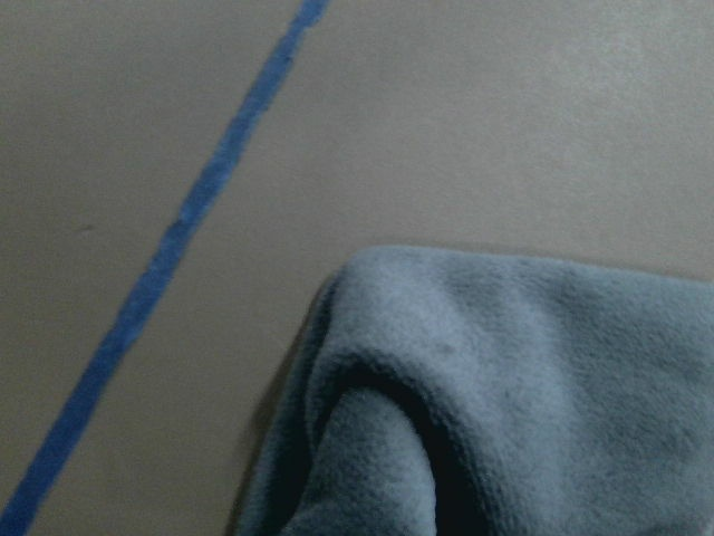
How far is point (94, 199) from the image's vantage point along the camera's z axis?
175 mm

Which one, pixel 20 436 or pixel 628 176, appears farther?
pixel 628 176

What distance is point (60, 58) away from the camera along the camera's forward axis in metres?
0.183

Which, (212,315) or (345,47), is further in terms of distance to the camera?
(345,47)

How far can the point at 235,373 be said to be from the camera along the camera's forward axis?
0.555ft

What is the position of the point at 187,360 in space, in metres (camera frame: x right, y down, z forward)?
(-0.056, 0.031, 0.168)

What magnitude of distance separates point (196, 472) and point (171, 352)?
0.039 meters

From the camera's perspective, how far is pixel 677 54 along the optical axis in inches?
7.98

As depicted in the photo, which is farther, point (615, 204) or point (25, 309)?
point (615, 204)

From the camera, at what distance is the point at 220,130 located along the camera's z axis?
0.183 m

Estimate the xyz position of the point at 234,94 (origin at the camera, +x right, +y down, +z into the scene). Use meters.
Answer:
(-0.044, -0.062, 0.185)

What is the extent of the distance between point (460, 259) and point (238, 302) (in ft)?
0.251

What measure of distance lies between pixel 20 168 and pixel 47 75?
3.5cm

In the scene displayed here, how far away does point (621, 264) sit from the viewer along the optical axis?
0.185 meters

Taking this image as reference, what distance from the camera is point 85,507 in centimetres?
15.9

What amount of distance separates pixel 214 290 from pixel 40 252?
0.192ft

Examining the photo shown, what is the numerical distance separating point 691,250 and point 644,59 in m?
0.077

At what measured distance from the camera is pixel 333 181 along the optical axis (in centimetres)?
18.3

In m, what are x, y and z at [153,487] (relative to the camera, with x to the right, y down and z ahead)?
(-0.064, 0.069, 0.161)

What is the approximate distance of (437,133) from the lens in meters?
0.189

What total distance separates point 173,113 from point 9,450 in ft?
0.399
